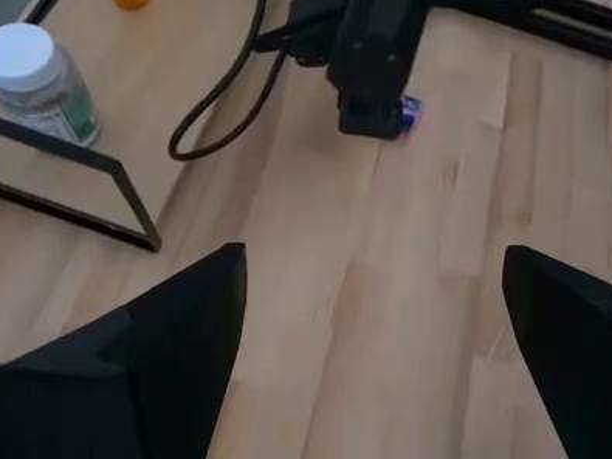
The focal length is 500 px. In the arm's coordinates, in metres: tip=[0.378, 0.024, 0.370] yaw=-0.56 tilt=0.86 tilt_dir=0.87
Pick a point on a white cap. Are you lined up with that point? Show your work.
White cap: at (19, 55)
Going straight down, the gripper lands at: (281, 411)
Gap right in the image: about -0.212 m
Gap up in the image: about 0.218 m
Image right, in the arm's axes = (cos(yaw), sin(yaw)) = (cos(-0.56), sin(-0.56)) = (0.847, -0.531)
Image up, in the arm's axes = (-sin(yaw), cos(yaw)) = (0.531, 0.847)
Move = gap right * image right + gap up * image up = -0.212 * (0.847, -0.531) + 0.218 * (0.531, 0.847) = (-0.064, 0.297) m
Goal = tip + move = (0.378, 0.024) + (-0.064, 0.297) = (0.314, 0.321) m
Distance to move = sqrt((-0.064)^2 + 0.297^2) = 0.304 m
Lined up (within 0.02 m)? 0.304 >= 0.02, so no
